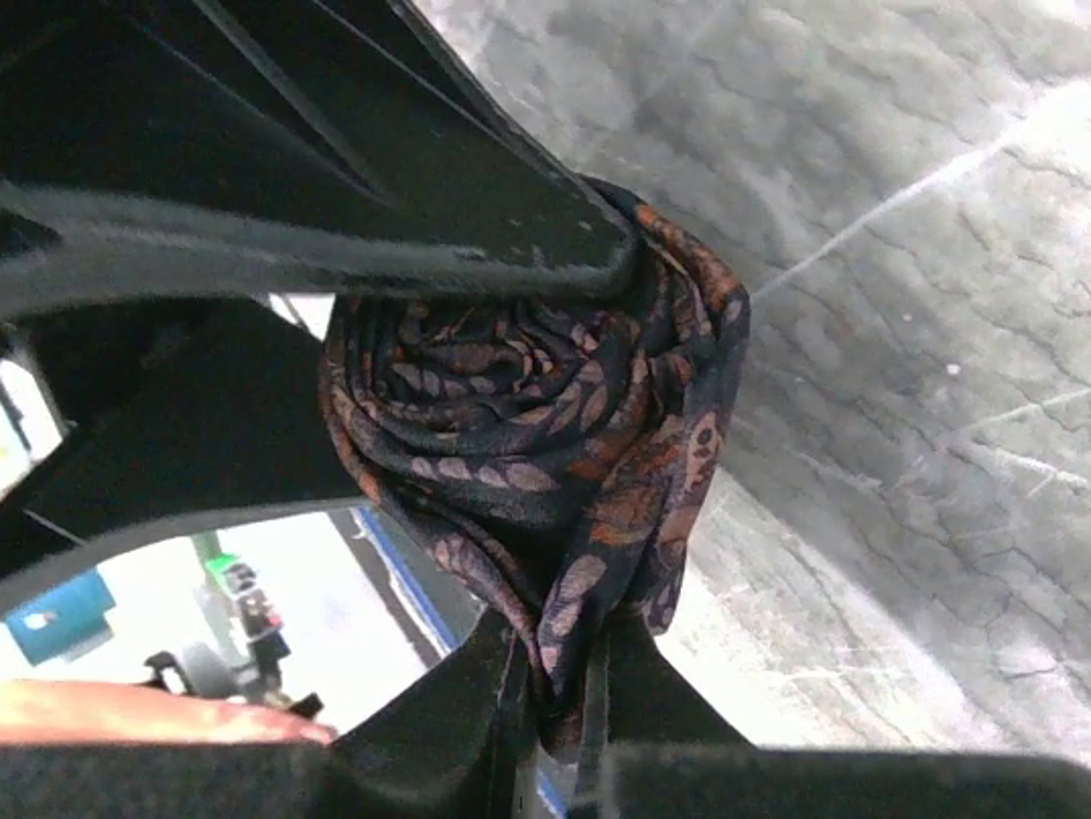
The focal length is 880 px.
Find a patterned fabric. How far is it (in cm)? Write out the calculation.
Pixel: (529, 415)
Edge pixels: (425, 546), (746, 313)
Span in pixels = sqrt((746 - 425)^2 + (546 - 313)^2) = 397 px
True span: about 5.4 cm
Distance from the camera = focal length * true span / span in pixels = 880 * 5.4 / 397 = 12.0 cm
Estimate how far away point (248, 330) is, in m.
0.208
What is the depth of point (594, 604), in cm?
11.5
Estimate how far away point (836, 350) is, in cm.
14.6
